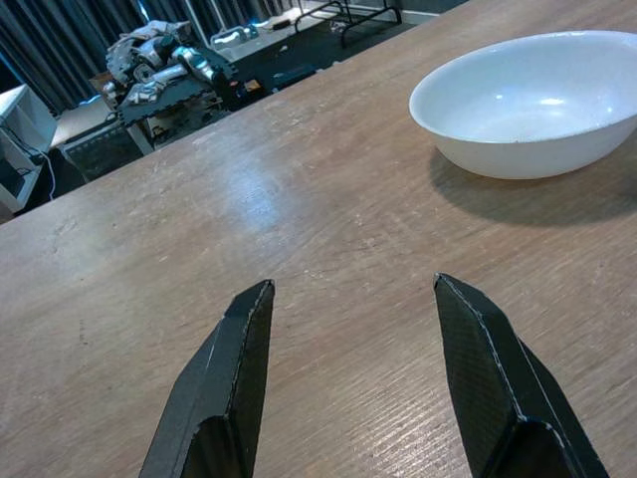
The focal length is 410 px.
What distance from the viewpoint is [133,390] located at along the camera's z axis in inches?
8.77

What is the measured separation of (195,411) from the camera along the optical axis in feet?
0.214

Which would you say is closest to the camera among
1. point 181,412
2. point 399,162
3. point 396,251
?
point 181,412

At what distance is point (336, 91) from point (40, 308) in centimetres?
35.8

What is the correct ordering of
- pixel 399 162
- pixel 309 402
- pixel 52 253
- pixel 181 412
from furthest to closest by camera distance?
pixel 52 253
pixel 399 162
pixel 309 402
pixel 181 412

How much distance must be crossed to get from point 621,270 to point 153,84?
5.792ft

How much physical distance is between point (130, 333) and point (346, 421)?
0.161 metres

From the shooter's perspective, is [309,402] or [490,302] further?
[309,402]

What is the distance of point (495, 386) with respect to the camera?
0.072 meters

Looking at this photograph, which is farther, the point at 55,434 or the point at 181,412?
the point at 55,434

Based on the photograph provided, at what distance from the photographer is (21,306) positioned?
1.062 feet

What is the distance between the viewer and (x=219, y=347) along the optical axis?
0.075m

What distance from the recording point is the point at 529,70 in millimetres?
298

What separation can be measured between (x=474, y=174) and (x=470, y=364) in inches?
8.32

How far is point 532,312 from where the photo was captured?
0.183 meters

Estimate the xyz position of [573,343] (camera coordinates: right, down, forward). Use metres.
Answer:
(0.104, 0.044, 0.167)

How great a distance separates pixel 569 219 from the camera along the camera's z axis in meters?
0.216

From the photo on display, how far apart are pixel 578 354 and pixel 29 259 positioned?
44.3 centimetres

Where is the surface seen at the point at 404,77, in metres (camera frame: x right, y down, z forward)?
(0.087, -0.171, 0.433)

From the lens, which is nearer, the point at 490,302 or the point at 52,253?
the point at 490,302

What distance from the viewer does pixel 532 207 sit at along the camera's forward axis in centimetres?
23.1

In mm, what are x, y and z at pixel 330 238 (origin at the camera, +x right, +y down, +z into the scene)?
(5, 1, 268)
